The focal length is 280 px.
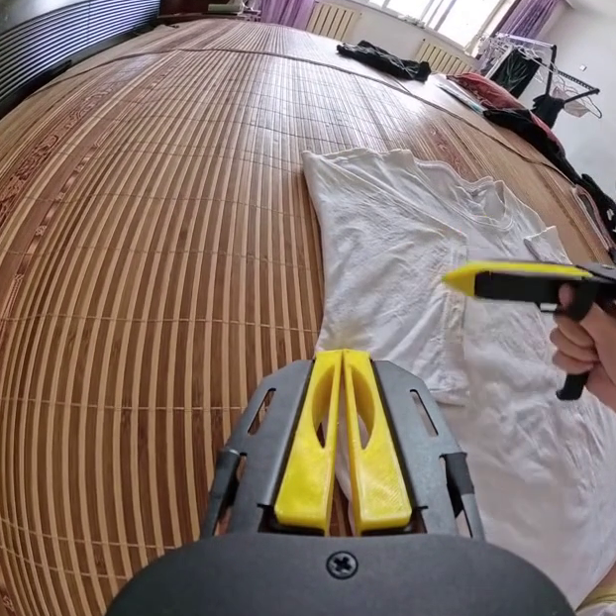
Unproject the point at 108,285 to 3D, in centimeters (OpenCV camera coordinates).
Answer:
(-17.7, -2.6, 21.8)

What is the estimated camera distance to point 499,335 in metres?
0.31

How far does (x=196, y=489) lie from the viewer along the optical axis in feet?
0.52

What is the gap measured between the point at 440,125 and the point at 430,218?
52.1cm

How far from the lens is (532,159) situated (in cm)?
84.1

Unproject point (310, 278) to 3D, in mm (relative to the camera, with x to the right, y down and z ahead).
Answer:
(2, -29, 280)

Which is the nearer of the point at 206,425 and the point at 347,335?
the point at 206,425

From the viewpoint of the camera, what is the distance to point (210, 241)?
0.27 metres

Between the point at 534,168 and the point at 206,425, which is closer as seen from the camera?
the point at 206,425

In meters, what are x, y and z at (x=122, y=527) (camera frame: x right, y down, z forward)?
(-0.134, 0.140, 0.129)

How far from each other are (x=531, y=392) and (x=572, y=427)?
0.12 m

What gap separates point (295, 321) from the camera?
0.25 metres

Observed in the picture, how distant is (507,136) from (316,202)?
3.998ft

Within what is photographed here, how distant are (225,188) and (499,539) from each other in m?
0.49

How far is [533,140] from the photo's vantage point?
3.171 ft

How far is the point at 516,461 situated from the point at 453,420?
10.8cm

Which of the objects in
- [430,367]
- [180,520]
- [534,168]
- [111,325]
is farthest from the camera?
[534,168]

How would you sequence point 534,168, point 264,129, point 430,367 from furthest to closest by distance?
point 534,168
point 264,129
point 430,367

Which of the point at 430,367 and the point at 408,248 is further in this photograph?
the point at 408,248

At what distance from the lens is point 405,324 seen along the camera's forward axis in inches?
10.77

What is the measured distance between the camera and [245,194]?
12.40 inches

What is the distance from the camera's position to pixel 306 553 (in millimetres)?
42

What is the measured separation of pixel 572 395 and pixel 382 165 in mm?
418
